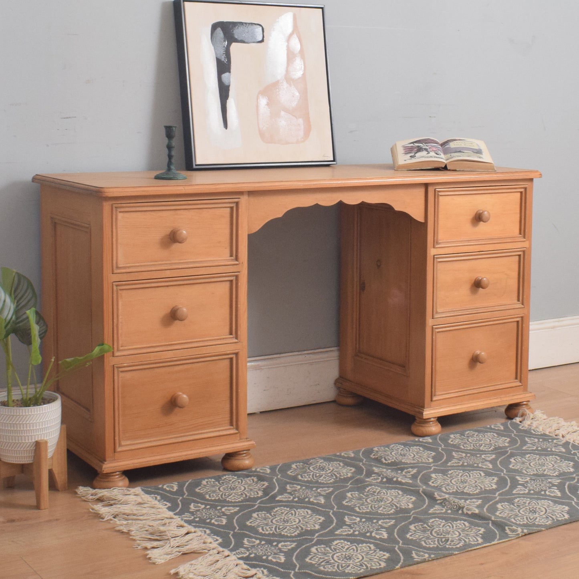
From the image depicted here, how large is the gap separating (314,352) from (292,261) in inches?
13.3

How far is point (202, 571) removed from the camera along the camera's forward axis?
1.70 m

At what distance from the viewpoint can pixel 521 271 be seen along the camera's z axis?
2693 mm

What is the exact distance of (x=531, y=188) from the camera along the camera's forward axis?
266 cm

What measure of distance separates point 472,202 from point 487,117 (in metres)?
0.72

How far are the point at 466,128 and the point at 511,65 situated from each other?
1.03 ft

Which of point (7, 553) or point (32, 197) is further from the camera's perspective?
point (32, 197)

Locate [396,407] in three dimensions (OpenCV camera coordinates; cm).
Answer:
(34, 38, 268)

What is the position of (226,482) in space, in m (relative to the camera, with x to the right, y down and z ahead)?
(-0.16, 0.50, 2.18)

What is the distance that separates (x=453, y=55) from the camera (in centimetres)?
303

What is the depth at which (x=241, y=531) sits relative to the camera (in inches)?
74.2

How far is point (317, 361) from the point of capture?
2.92 m

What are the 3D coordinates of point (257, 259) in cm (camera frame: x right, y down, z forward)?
(-11, -10, 276)

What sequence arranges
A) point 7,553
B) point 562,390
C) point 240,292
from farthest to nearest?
point 562,390 > point 240,292 > point 7,553

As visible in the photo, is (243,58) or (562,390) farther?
(562,390)

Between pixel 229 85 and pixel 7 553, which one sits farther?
pixel 229 85

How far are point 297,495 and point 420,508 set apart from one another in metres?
0.30

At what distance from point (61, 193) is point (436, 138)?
144cm

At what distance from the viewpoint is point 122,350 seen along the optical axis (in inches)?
81.6

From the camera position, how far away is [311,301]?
289cm

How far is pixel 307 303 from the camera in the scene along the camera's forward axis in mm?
2887

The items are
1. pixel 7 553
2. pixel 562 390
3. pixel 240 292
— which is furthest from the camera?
pixel 562 390

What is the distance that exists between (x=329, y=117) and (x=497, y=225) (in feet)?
2.12
